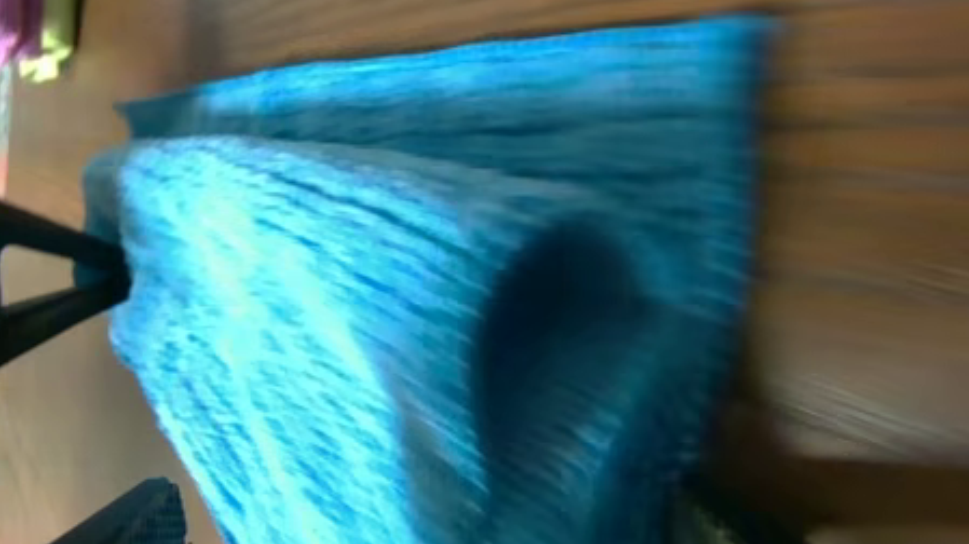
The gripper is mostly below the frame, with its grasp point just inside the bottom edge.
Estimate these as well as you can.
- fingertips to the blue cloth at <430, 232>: Right: 0.2 cm, up: 3.4 cm and forward: 2.4 cm
